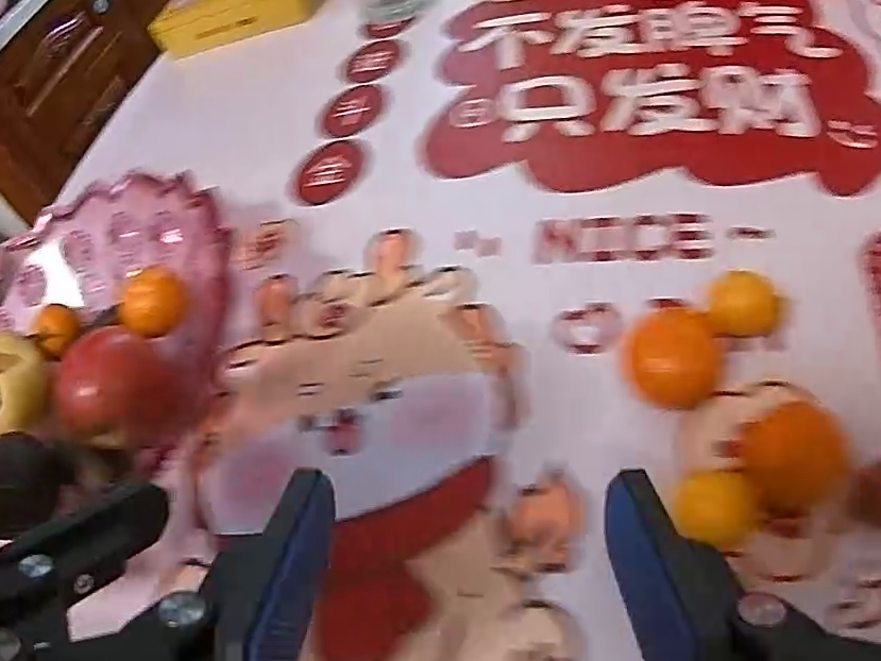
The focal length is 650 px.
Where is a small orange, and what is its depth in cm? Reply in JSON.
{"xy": [670, 356], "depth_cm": 26.0}
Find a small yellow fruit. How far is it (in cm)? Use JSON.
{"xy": [717, 505], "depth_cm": 22.5}
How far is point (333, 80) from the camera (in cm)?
50.4
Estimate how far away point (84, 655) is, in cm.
6.7
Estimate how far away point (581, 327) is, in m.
0.32
